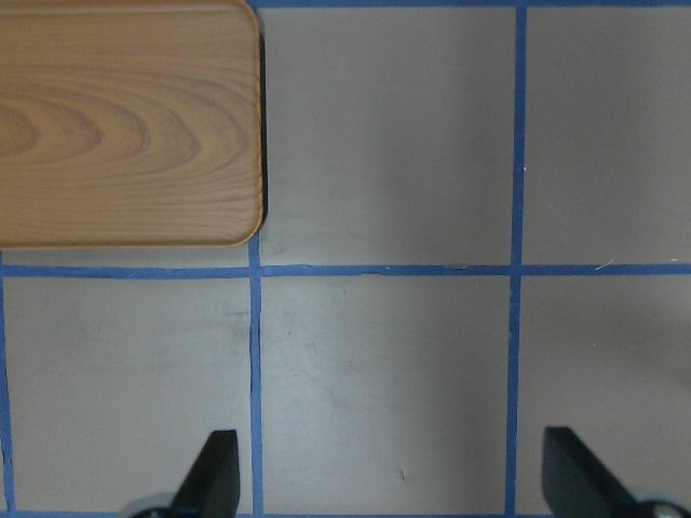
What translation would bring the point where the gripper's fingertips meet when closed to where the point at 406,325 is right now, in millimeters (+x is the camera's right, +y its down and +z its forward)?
(40, 4, 304)

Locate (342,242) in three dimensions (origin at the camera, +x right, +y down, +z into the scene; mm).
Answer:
(-7, -14, 459)

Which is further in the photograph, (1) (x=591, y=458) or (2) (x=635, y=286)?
(2) (x=635, y=286)

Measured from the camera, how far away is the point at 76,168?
454 millimetres

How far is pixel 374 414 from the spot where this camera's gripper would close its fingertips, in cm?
32.3

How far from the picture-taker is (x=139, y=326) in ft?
1.530

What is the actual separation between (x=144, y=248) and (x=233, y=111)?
15.0cm

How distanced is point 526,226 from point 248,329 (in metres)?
0.273

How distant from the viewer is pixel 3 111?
451mm

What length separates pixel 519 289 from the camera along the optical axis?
1.512 ft

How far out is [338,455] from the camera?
0.474 metres

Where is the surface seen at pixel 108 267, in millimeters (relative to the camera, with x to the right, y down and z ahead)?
(-224, 8, 463)

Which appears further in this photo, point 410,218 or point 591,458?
point 410,218

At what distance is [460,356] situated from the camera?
0.466 meters

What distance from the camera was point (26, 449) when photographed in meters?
0.476

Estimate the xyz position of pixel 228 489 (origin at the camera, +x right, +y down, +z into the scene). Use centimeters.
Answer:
(-3.3, 6.3, 13.5)

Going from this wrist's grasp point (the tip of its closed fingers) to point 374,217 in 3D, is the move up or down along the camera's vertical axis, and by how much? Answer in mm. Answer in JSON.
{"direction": "up", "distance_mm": 96}

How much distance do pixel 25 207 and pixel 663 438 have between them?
2.078 feet

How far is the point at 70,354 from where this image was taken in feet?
1.539

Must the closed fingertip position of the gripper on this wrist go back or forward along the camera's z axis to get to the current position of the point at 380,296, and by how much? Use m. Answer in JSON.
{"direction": "forward", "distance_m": 0.302}

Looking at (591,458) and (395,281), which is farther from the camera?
(395,281)

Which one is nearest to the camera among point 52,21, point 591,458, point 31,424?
point 591,458

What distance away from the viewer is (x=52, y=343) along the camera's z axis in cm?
46.9

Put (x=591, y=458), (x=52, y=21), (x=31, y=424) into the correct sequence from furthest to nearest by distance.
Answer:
(x=31, y=424) → (x=52, y=21) → (x=591, y=458)

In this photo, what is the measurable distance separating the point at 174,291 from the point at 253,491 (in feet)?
0.672

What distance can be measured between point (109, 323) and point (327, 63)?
313 mm

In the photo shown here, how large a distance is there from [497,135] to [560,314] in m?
0.175
